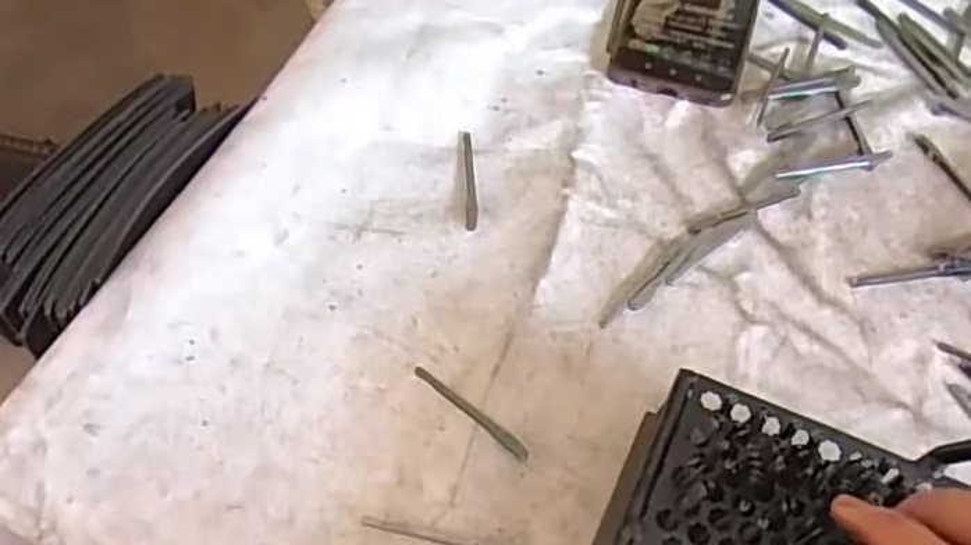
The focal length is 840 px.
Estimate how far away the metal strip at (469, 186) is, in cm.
46.0
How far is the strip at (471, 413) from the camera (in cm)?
38.4
